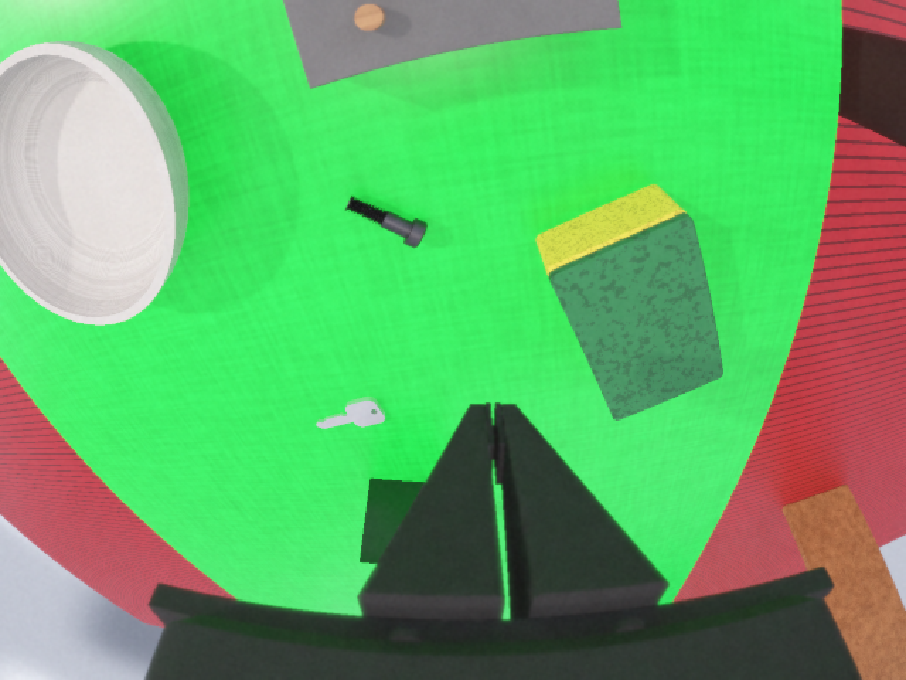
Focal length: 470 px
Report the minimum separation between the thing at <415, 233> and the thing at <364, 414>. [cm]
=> roughly 10.2 cm
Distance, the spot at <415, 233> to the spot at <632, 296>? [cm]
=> roughly 9.2 cm
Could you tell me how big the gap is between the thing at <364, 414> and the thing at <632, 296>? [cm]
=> roughly 12.0 cm
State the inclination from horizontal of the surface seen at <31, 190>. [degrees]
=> roughly 40 degrees
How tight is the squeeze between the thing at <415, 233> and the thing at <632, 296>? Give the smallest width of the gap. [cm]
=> roughly 4.8 cm
